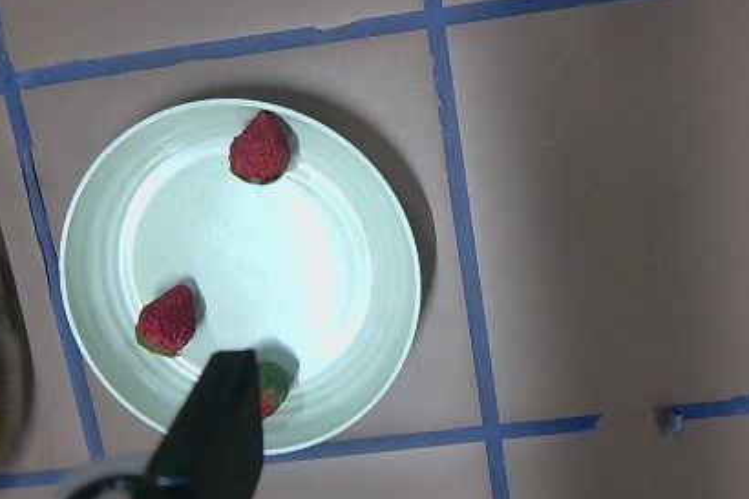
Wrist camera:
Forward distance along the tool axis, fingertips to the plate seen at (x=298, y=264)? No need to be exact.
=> 30 cm
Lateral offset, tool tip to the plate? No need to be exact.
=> 10 cm to the left
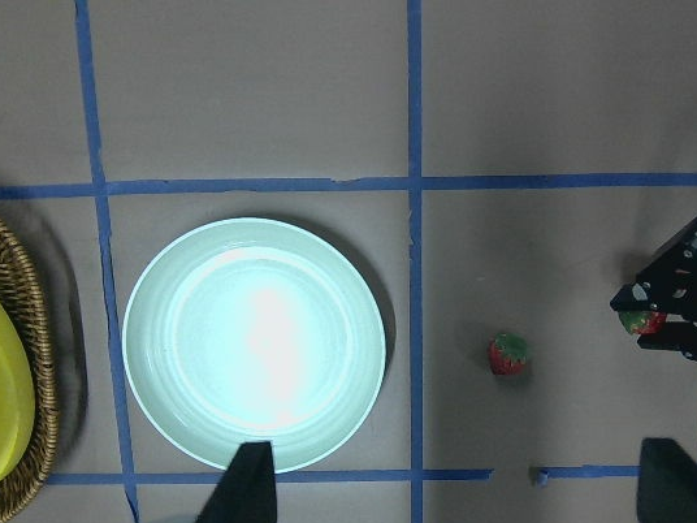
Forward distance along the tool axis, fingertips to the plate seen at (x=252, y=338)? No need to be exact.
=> 31 cm
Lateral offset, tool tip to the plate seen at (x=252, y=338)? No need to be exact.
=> 14 cm to the left
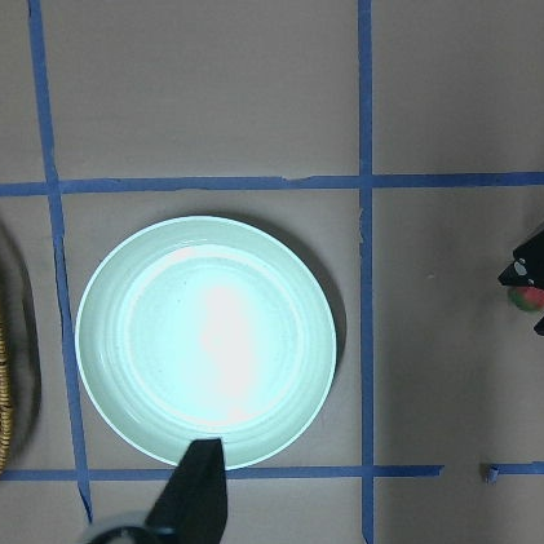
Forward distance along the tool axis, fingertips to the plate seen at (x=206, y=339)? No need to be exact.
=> 31 cm
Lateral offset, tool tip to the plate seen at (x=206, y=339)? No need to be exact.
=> 14 cm to the left
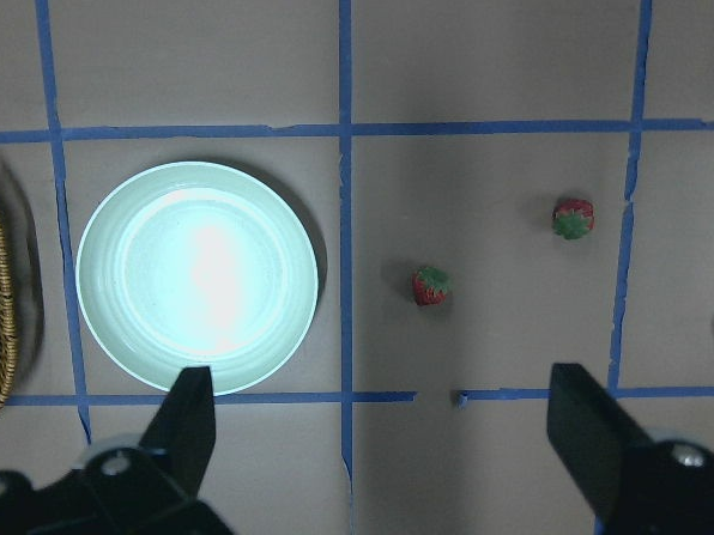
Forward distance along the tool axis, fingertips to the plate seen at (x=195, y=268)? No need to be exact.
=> 31 cm
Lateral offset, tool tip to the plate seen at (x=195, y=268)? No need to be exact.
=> 14 cm to the left
